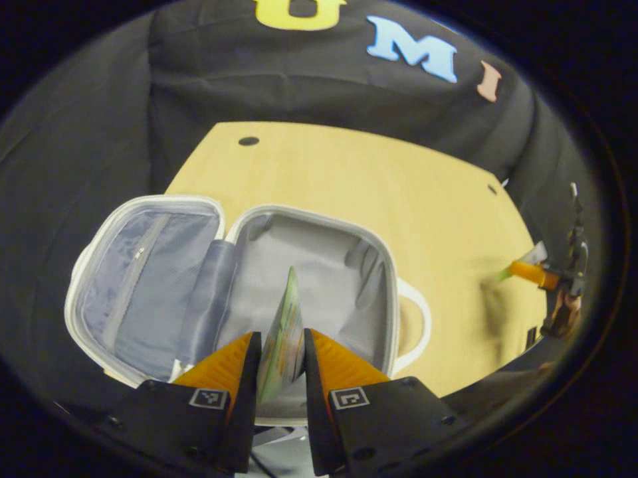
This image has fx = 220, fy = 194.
The camera depth at the open white hard-shell suitcase at (322, 265) is thirty-four centimetres.
Measured point to point, the open white hard-shell suitcase at (322, 265) and pixel (191, 290) are twenty-one centimetres apart.
Of pixel (191, 290) and pixel (312, 172), the camera is closer to pixel (191, 290).
Pixel (326, 162) appears at a camera distance of fifty-four centimetres.
The depth of pixel (314, 290) is thirty-two centimetres.
Pixel (122, 210) sits twenty-six centimetres from the camera.
